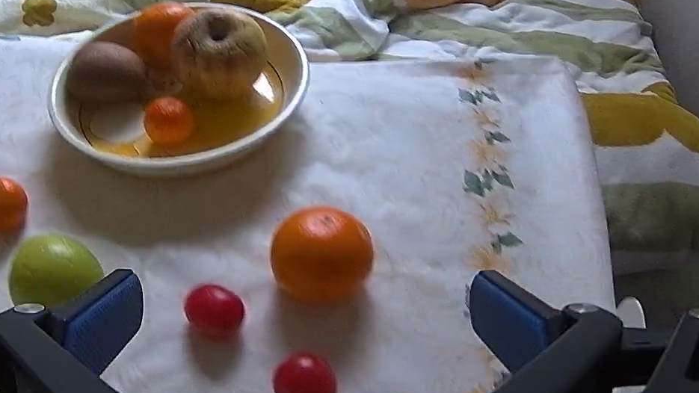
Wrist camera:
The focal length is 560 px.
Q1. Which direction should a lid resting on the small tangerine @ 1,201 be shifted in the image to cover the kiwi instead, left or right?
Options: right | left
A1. right

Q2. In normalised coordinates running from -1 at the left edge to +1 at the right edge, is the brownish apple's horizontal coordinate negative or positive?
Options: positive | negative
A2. negative

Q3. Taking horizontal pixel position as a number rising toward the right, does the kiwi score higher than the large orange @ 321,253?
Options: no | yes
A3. no

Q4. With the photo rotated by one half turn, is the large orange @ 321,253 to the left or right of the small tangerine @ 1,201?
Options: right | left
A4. left

